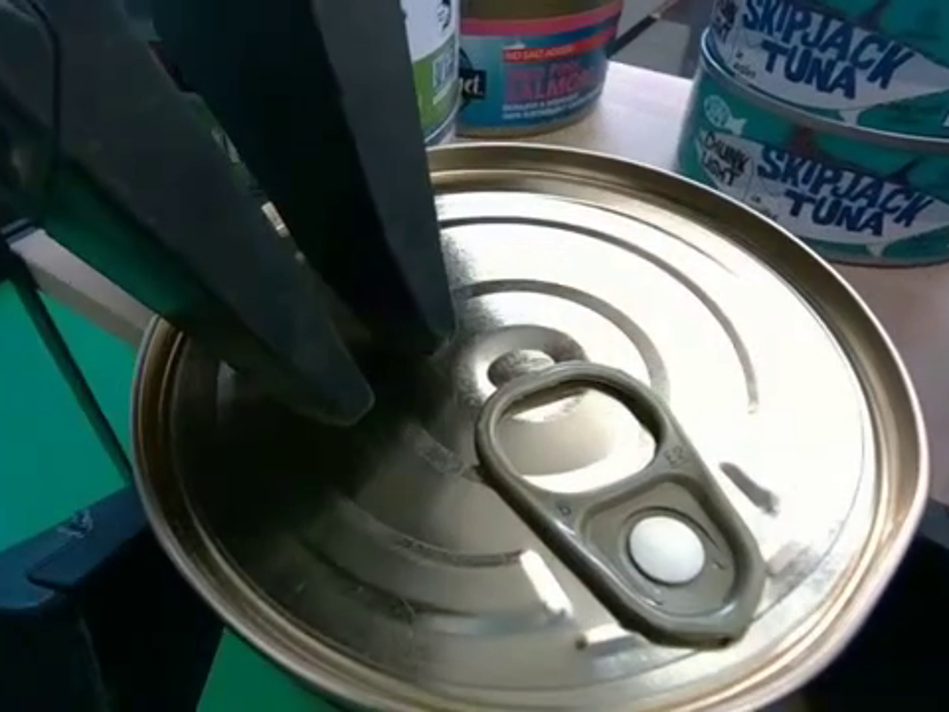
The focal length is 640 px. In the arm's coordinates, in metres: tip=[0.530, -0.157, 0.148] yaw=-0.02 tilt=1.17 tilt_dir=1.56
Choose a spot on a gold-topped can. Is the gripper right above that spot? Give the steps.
Gold-topped can: at (704, 339)
Where the gripper would land: (510, 466)
Offset right in the picture ≈ 0.024 m
Offset up in the picture ≈ -0.005 m (measured parallel to the ground, though from here the point appears above the landing spot)
Picture right, in the arm's axes = (cos(yaw), sin(yaw)) = (cos(-0.02), sin(-0.02)) = (1.000, -0.020)
Picture up, in the arm's axes = (-sin(yaw), cos(yaw)) = (0.020, 1.000)
Move = offset right × picture right + offset up × picture up = 0.024 × (1.000, -0.020) + (-0.005) × (0.020, 1.000) = (0.024, -0.005) m
Goal = tip + move = (0.530, -0.157) + (0.024, -0.005) = (0.554, -0.162) m
Distance to move = √(0.024² + (-0.005)²) = 0.025 m
Lined up (within 0.02 m)? 0.025 ≥ 0.02, so no
